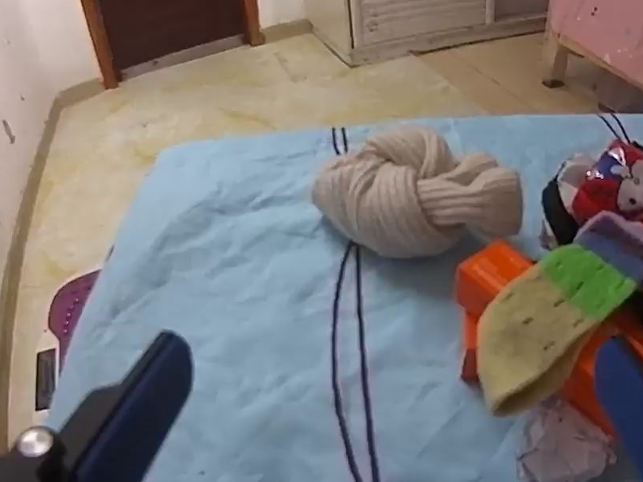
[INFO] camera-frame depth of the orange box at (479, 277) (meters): 0.18
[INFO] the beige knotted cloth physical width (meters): 0.09
